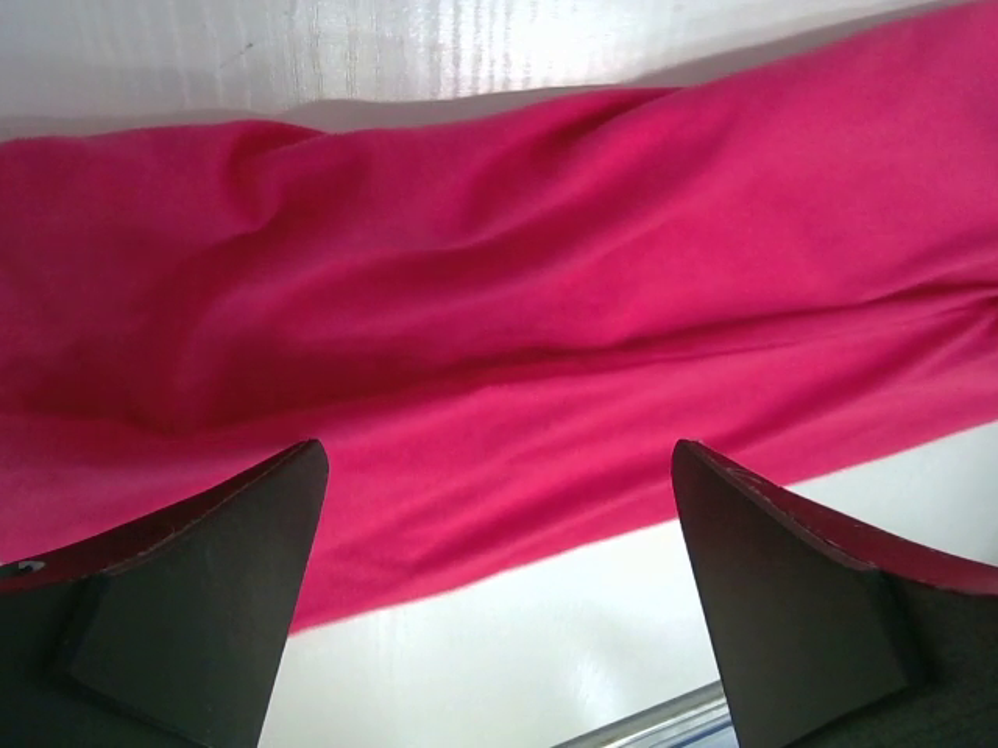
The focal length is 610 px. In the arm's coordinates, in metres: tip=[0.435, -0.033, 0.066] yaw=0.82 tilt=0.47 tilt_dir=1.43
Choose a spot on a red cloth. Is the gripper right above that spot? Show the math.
Red cloth: at (504, 304)
Going straight down, the gripper lands at: (438, 357)
Error right in the image ≈ 0.021 m
Error up in the image ≈ 0.014 m
Image right, in the arm's axes = (cos(yaw), sin(yaw)) = (cos(0.82), sin(0.82)) = (0.682, 0.731)
Image up, in the arm's axes = (-sin(yaw), cos(yaw)) = (-0.731, 0.682)
Move = error right · image right + error up · image up = 0.021 · (0.682, 0.731) + 0.014 · (-0.731, 0.682) = (0.004, 0.025) m
Goal = tip + move = (0.435, -0.033) + (0.004, 0.025) = (0.439, -0.008) m
Distance to move = √(0.004² + 0.025²) = 0.025 m
Lined up (within 0.02 m)? 0.025 ≥ 0.02, so no
